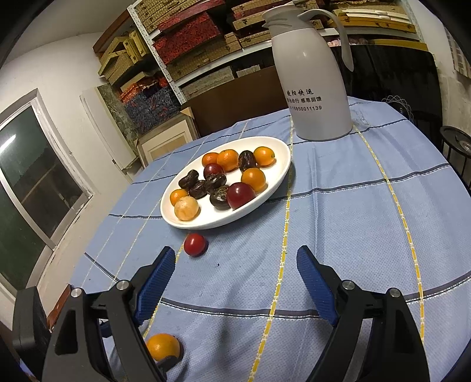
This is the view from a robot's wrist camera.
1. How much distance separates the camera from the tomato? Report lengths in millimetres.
Approx. 233 mm.
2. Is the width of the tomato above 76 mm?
No.
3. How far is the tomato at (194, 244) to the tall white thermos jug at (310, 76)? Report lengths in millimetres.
Approx. 341 mm.
